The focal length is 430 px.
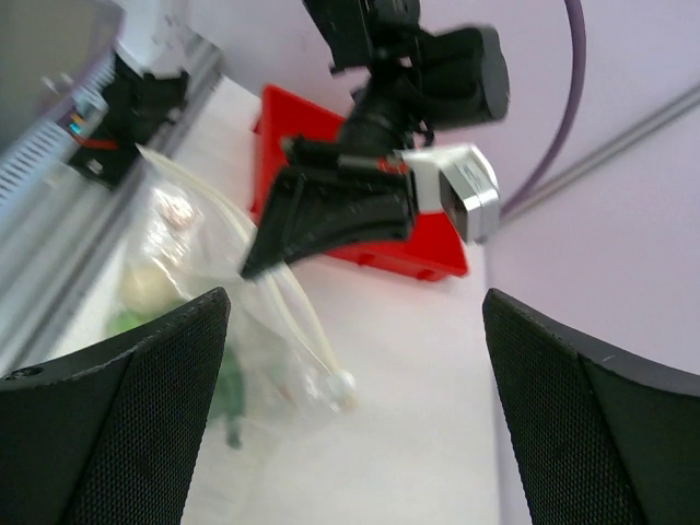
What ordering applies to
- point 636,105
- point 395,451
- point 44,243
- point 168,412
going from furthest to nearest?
point 636,105
point 395,451
point 44,243
point 168,412

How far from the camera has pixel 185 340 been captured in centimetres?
11.6

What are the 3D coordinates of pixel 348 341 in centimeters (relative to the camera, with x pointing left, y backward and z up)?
(1.1, -69.2, -12.4)

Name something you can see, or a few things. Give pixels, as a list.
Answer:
- bag (263, 356)

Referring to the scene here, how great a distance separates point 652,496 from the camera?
2.70 inches

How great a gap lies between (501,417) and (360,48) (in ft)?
2.31

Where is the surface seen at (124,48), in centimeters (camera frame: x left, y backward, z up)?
(27.3, -50.1, 25.6)

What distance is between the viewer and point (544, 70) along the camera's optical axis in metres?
0.76

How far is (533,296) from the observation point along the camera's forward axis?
85.6 centimetres

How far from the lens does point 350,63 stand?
0.34m

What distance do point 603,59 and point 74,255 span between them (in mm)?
865

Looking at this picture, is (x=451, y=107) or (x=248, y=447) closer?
(x=451, y=107)

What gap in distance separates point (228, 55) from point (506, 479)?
0.94 meters

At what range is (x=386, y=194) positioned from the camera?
0.964 feet

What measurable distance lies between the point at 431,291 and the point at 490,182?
612mm

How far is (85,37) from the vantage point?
2.155ft

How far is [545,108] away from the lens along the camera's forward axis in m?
0.81

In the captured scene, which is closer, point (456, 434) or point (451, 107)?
point (451, 107)
